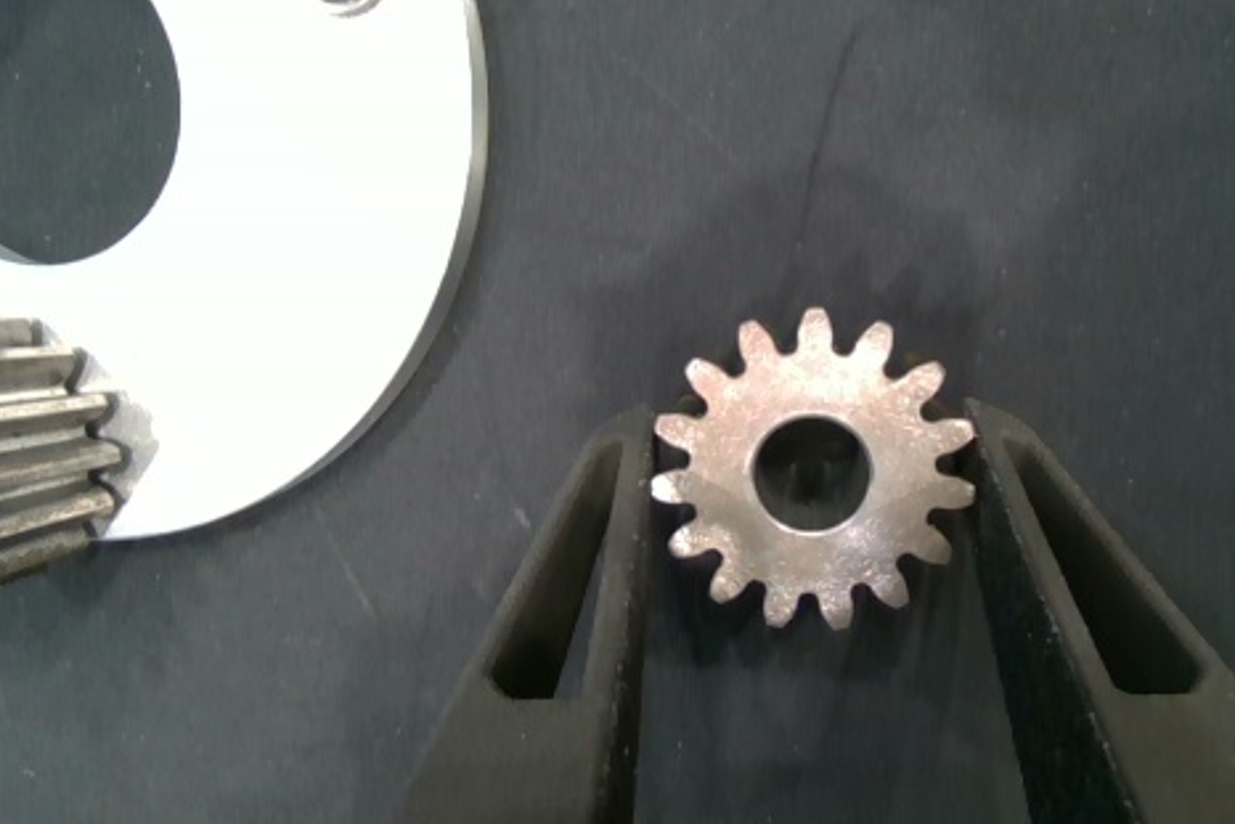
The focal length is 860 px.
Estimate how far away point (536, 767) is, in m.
0.071
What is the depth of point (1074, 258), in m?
0.125
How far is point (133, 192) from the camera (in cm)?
13.4
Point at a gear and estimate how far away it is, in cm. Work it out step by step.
Position in the image: (814, 393)
Endpoints: (809, 590), (820, 310)
Apparent size = √((820 - 809)² + (590 - 310)²) = 280 px
Physical size ≈ 3.8 cm
Depth = focal length · physical size / apparent size = 860 · 3.8 / 280 = 11.7 cm
